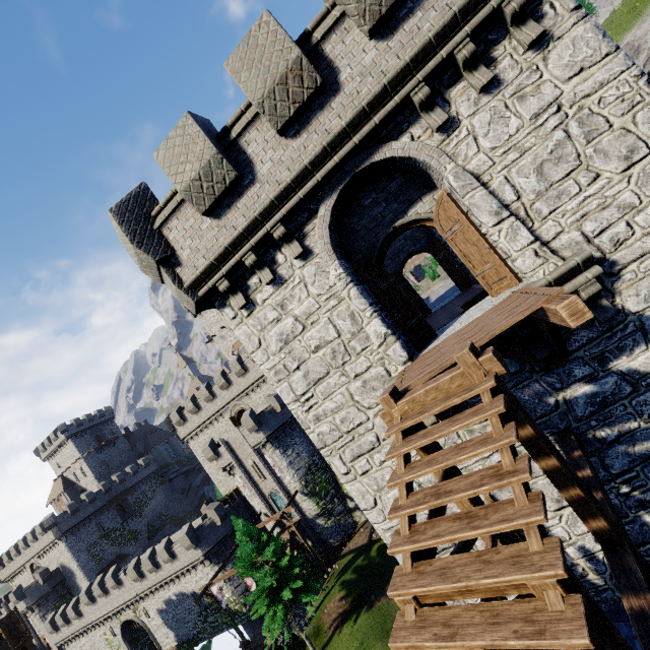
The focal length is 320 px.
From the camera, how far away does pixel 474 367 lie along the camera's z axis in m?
4.34

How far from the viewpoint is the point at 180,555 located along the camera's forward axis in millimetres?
35812

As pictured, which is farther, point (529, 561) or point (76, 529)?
point (76, 529)

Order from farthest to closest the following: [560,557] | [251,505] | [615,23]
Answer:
[615,23]
[251,505]
[560,557]

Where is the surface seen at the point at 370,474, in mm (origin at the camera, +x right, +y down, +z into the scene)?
(1118, 3706, 8039)

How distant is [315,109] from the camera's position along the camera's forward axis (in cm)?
693

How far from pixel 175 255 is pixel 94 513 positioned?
70123 mm

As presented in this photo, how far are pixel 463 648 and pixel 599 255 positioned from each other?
6663 millimetres

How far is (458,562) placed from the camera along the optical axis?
3.19 m

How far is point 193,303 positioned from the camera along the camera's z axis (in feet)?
27.6

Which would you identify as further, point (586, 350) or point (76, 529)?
point (76, 529)

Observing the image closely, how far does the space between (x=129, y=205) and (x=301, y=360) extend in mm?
5965

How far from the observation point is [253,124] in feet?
24.2

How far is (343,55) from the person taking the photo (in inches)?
261

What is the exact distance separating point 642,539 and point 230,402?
39132 mm

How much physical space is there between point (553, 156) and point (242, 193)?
6463 mm

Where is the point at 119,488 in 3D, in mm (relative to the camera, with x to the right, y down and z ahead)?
(-39511, 31316, 62438)

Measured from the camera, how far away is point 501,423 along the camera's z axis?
368 centimetres

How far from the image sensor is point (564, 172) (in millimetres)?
6168

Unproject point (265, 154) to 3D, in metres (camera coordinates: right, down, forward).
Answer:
(-1.35, -3.86, 7.37)

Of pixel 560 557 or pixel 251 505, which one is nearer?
pixel 560 557

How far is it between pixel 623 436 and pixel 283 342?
291 inches

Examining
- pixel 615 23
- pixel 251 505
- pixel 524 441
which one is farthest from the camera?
pixel 615 23
